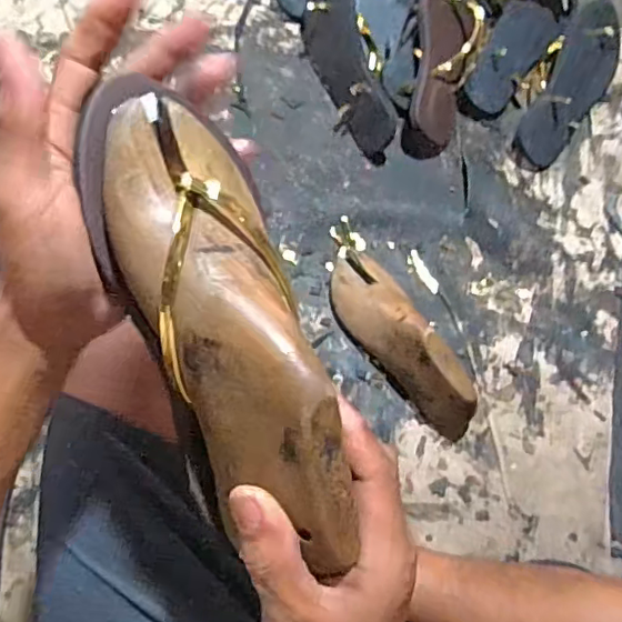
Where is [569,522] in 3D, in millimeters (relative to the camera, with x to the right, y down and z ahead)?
(270, 221, 653)

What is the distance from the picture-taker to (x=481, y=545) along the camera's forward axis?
25.47 inches

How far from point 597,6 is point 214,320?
771 millimetres

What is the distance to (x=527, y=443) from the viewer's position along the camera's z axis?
0.686 metres

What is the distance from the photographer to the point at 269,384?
26.0 cm

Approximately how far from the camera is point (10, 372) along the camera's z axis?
0.294m

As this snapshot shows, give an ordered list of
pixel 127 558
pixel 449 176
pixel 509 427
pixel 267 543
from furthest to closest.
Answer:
pixel 449 176 → pixel 509 427 → pixel 127 558 → pixel 267 543

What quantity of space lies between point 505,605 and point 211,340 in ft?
1.225

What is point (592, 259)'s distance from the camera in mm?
746

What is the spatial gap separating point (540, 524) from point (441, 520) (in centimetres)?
10.2

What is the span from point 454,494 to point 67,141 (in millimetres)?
538

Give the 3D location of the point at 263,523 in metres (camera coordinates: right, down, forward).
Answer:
(-0.020, 0.092, 0.269)

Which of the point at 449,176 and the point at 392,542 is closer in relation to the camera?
the point at 392,542

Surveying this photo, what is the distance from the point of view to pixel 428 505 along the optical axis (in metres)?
0.667

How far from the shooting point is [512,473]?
0.671 metres

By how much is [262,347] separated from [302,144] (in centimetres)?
58.0

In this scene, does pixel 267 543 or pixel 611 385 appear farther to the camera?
pixel 611 385

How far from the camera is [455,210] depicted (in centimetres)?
76.9

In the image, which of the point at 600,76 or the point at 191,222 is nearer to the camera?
the point at 191,222

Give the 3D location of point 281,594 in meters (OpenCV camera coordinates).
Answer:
(-0.013, 0.124, 0.272)

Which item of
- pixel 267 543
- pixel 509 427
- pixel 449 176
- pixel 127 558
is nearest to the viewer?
pixel 267 543

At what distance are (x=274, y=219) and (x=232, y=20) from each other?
310 millimetres

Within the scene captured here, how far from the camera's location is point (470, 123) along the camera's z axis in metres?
0.805
